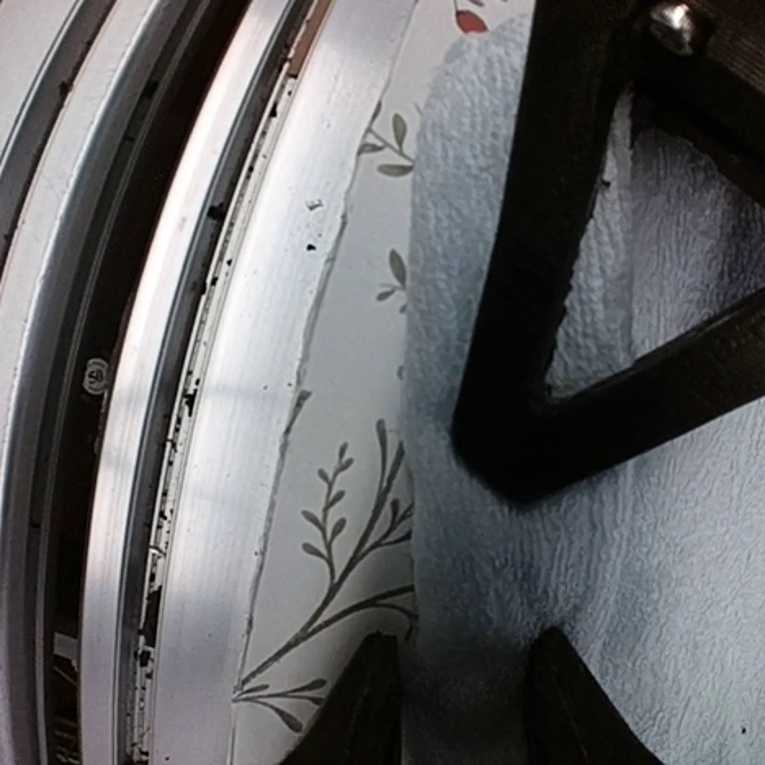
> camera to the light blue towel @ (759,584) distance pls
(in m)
0.105 m
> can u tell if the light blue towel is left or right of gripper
right
